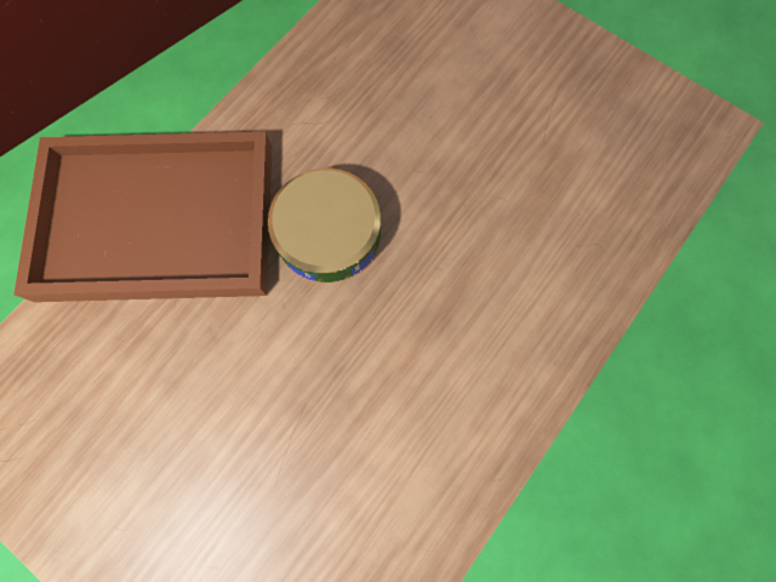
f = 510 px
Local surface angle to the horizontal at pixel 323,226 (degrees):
0
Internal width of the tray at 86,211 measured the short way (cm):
11
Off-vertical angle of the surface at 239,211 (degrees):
90
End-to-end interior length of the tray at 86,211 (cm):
16
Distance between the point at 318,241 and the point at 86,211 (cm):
20
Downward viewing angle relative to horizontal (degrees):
75
